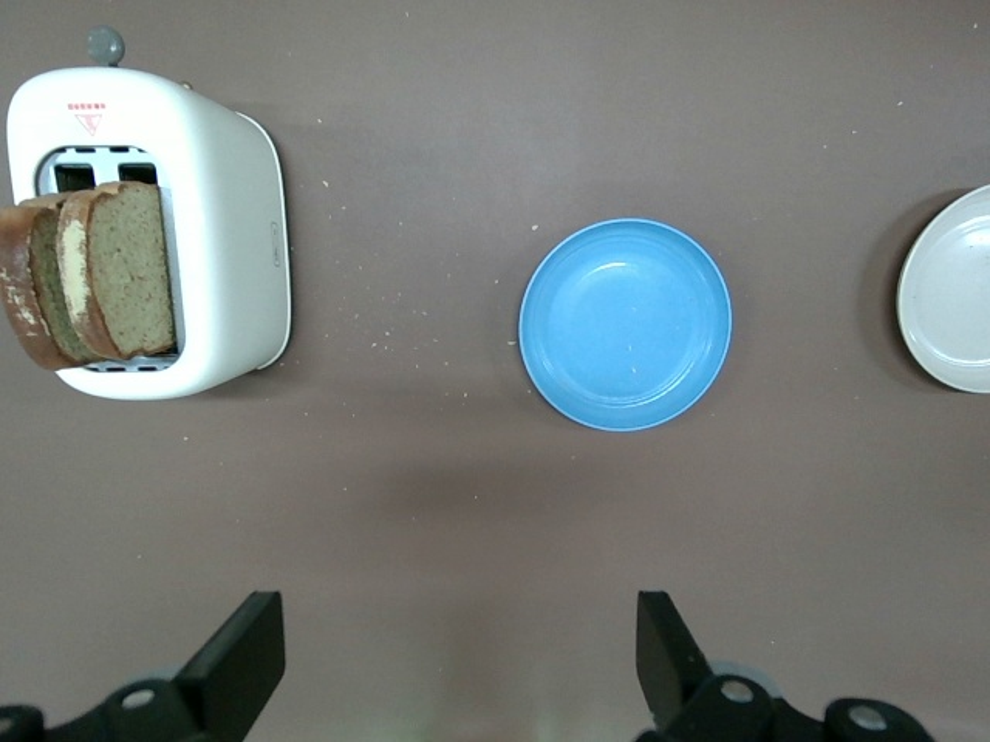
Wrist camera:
Question: which direction should the robot hand go, and how much, to face the blue plate near 627,309 straight on
Answer: right by 13.0 cm, up by 9.1 cm

Question: How should the TCP move, along its own three axes, to reach the slice near 112,235?
Answer: left by 22.0 cm, up by 12.9 cm, forward by 19.8 cm

Question: With 24 cm more along my pointing direction, would I still be short of the blue plate near 627,309? True or false?
Answer: true

Question: From the tips of the fingers, how far is it to the white toaster near 87,127?
Answer: 40.6 cm

